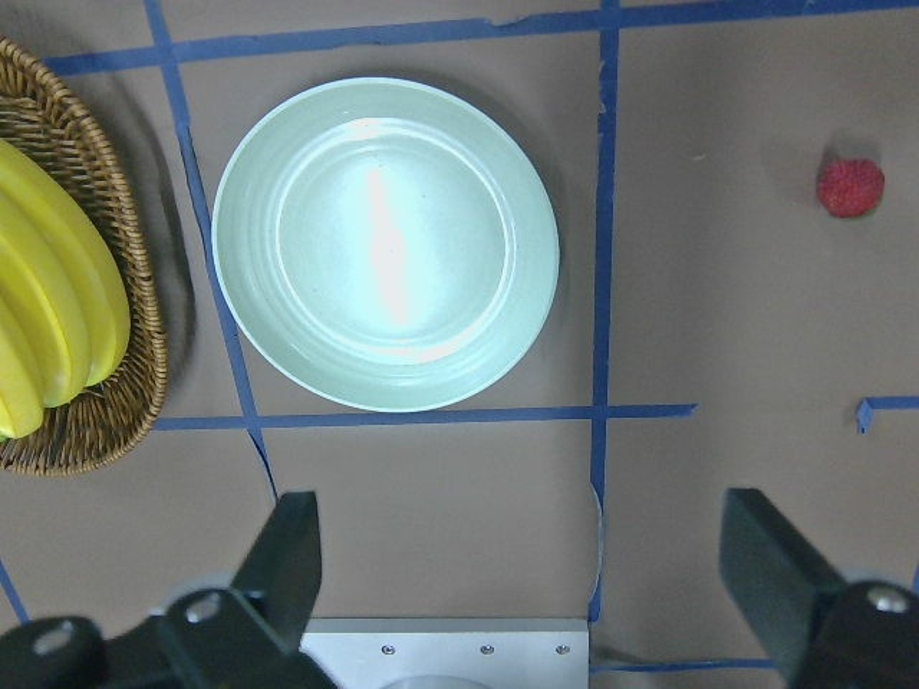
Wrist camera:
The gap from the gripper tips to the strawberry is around 0.291 m.
